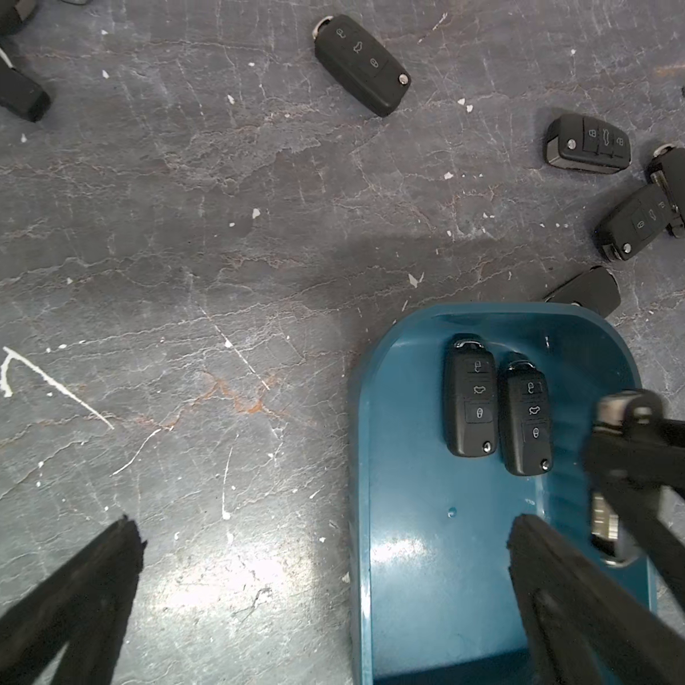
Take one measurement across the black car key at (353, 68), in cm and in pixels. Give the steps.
Real span ~ 3.4 cm
Endpoints: (340, 83), (378, 43)
Apparent span = sqrt((378 - 340)**2 + (83 - 43)**2) = 55 px
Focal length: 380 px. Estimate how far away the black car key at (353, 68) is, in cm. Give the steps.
Depth = focal length * real span / apparent span = 380 * 3.4 / 55 = 23.5 cm
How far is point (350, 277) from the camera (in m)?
0.250
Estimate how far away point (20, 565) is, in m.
0.204
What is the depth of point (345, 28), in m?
0.244
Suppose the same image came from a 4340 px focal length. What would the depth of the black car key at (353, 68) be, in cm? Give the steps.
Depth = focal length * real span / apparent span = 4340 * 3.4 / 55 = 268.3 cm
